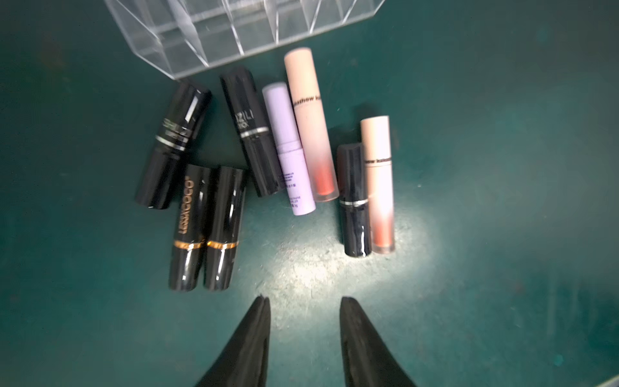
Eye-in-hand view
In camera coordinates, the pale lilac plastic tube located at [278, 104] has a depth of 14 cm.
Aligning the claw with the pale lilac plastic tube in the tool frame takes 2 cm to the left and 7 cm up.
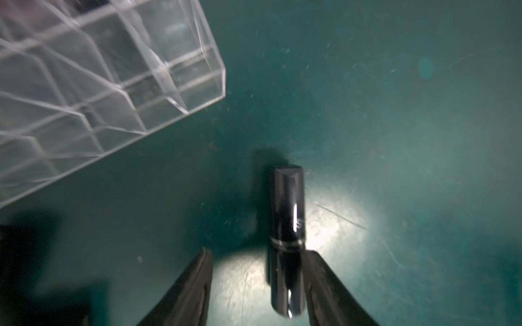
In camera coordinates, the silver-banded black lipstick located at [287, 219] has a depth of 10 cm.
Aligning the claw with the silver-banded black lipstick in the tool frame takes 2 cm to the right and 2 cm up.
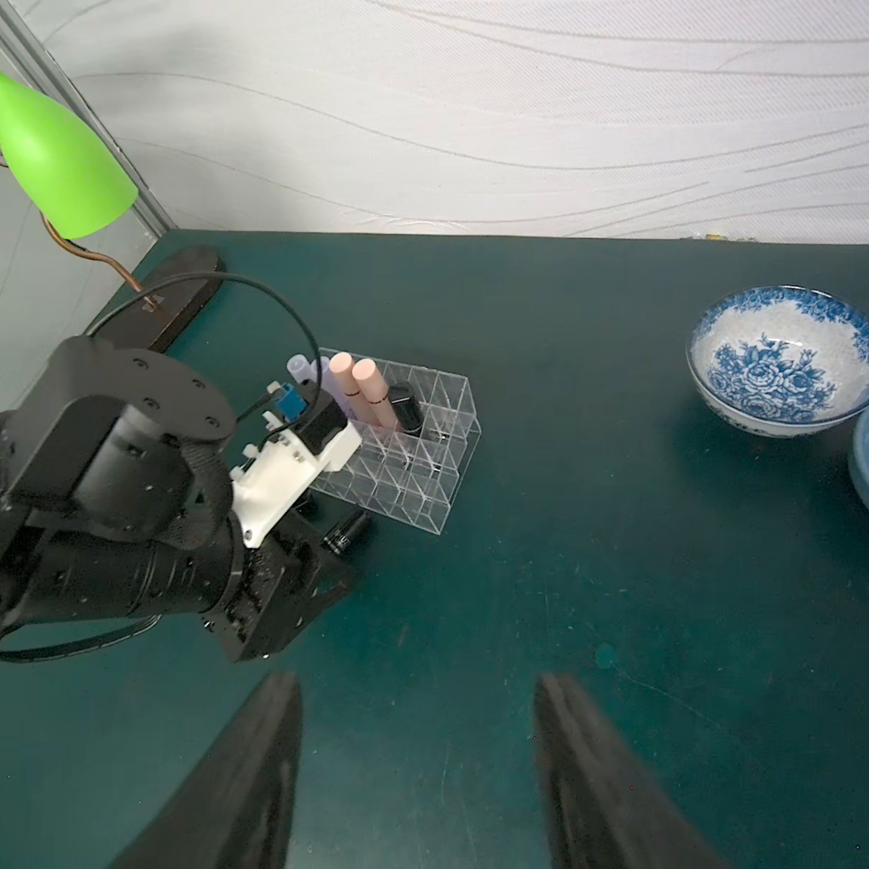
In camera coordinates, the round ceramic bowl located at [789, 357] has a depth of 36 cm.
